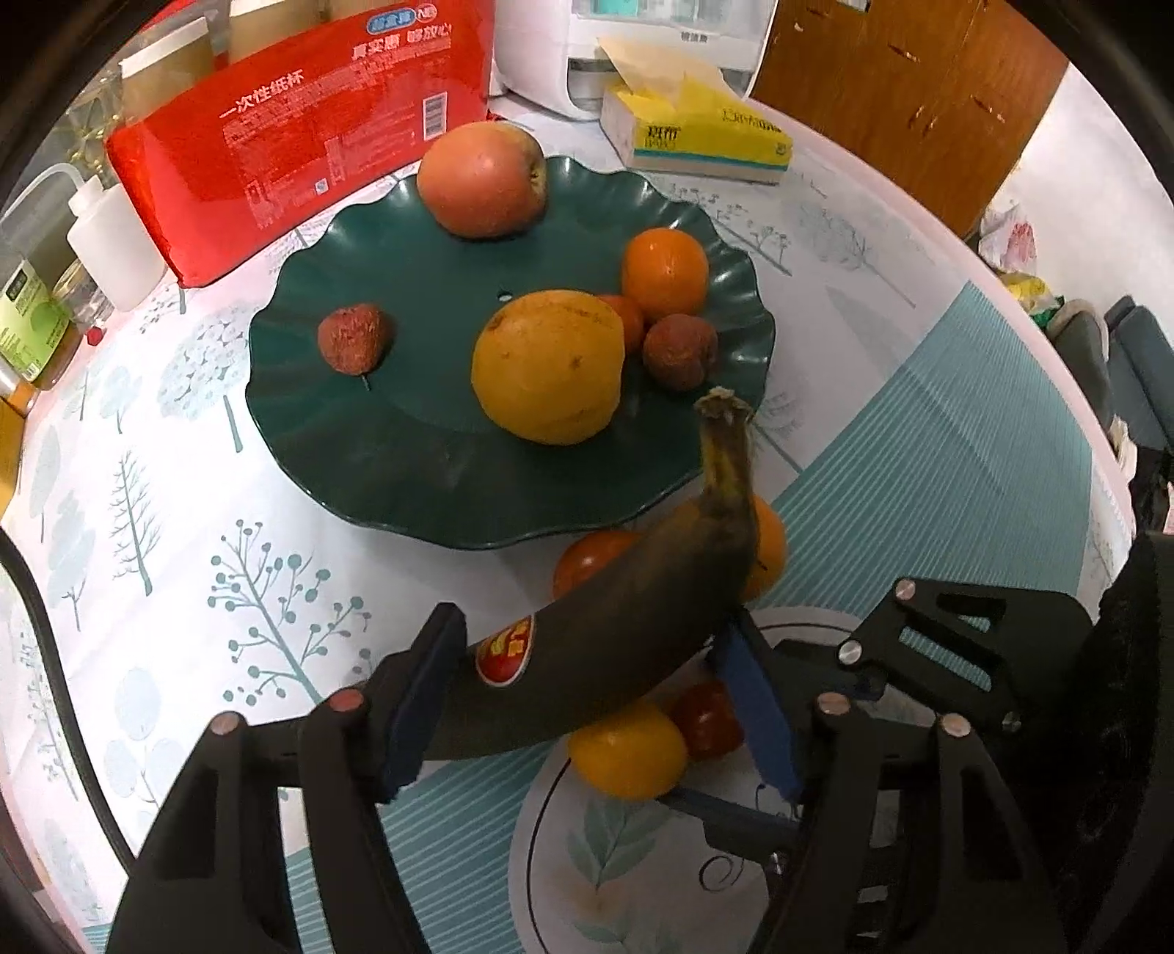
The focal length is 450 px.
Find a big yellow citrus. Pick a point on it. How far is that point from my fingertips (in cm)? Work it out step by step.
Where the fingertips would meet: pixel (583, 614), depth ≈ 13.1 cm
Big yellow citrus: pixel (547, 368), depth ≈ 13.3 cm
Ahead = object depth - fingertip depth = 13.3 - 13.1 = 0.2 cm
Right of the fingertips ≈ -1.1 cm
Down from the fingertips ≈ -7.4 cm
Total distance = √(ahead² + right² + down²) = √(0.2² + (-1.1)² + (-7.4)²) = 7.5 cm
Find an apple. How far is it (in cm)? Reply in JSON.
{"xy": [481, 180], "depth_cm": 17.4}
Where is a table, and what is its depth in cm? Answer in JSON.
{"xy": [918, 470], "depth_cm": 19.3}
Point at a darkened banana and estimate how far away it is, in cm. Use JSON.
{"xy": [624, 624], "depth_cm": 10.4}
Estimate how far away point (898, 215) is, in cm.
31.8
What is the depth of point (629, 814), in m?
0.128
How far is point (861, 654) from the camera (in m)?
0.113
